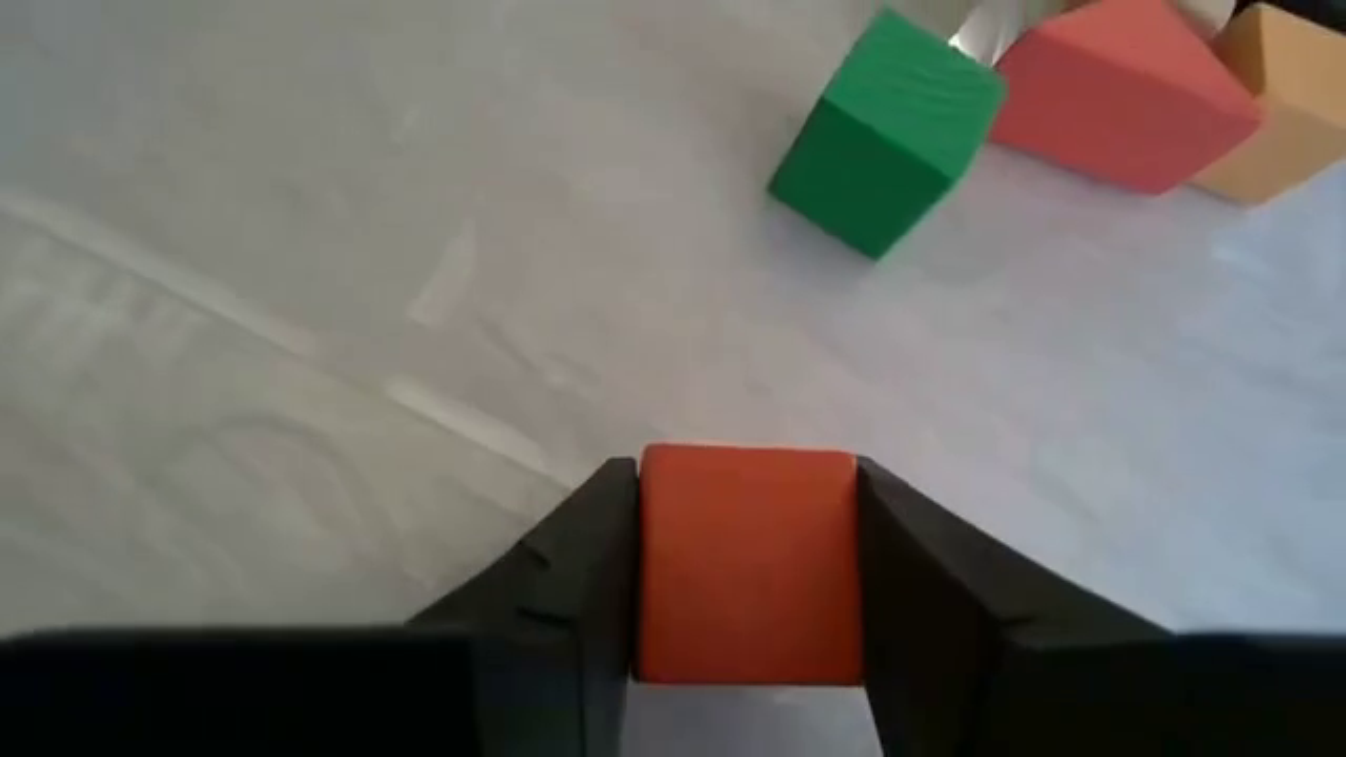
Does moving the red wooden block at 1113,95 to the image centre require increasing its x-coordinate? No
With col = 1 - int(2 * x / width), which index would the orange block at 1283,74 get, column 1 or column 0? Column 0
If you're looking at the green wooden cube at 884,131 in the image and want to look at the red wooden block at 1113,95 next, which way do you shift your gaze, right or left? Right
If a scanner bar swept this photo starting at its right side, which would it pass over later, the orange block at 1283,74 or the green wooden cube at 884,131? The green wooden cube
